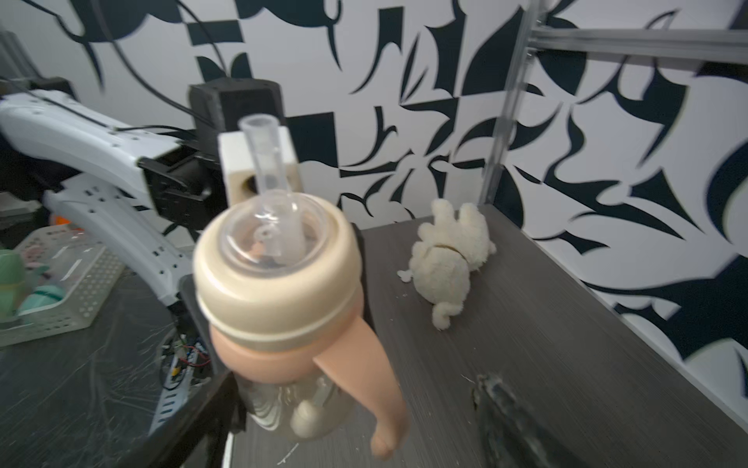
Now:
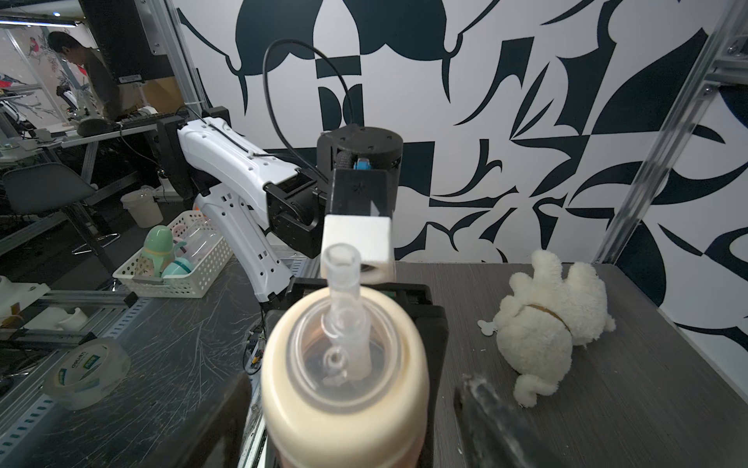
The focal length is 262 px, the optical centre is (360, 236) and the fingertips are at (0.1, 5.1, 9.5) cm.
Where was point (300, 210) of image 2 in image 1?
[188, 182]
